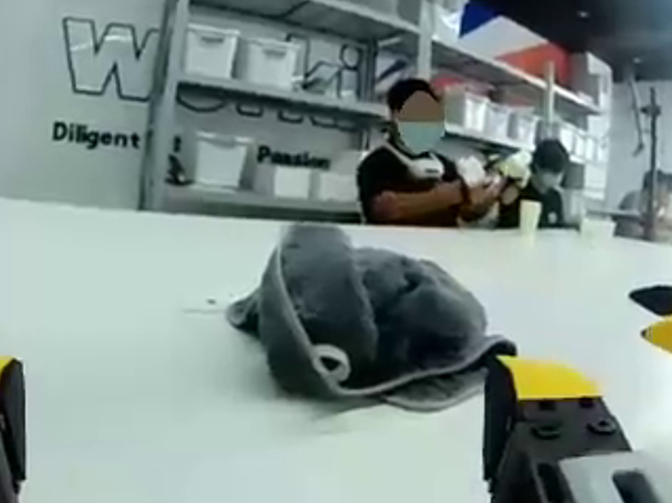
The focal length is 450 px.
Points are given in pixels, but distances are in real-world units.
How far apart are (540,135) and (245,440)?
3934 mm

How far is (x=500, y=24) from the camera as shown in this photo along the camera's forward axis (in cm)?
394.9

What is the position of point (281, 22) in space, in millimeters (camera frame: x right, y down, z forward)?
(-328, -1512, 2667)

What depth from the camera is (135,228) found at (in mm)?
768

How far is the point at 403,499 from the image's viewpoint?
0.199 meters

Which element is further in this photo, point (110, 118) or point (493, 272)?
point (110, 118)

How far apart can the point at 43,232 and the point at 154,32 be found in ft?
7.297

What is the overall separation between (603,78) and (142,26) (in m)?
4.928

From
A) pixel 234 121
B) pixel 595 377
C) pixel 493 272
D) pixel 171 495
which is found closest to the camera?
pixel 171 495

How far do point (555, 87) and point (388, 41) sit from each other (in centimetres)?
171.3

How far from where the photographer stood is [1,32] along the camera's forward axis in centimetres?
173.2

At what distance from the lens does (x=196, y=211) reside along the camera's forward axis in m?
2.607

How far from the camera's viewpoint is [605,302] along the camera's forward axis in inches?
24.44

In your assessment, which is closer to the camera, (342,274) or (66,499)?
(66,499)

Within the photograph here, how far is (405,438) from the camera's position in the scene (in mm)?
257

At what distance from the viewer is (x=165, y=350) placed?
0.322 m

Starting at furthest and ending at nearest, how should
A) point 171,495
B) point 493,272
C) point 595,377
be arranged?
point 493,272, point 595,377, point 171,495

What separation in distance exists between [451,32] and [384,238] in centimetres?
232.6

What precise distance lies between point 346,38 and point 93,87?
181.3cm

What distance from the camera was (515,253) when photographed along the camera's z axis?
40.76 inches

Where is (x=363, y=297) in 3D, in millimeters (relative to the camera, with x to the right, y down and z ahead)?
(19, 31, 298)

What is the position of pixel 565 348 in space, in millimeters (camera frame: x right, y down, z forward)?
(246, 111, 425)

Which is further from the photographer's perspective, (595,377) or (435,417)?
(595,377)
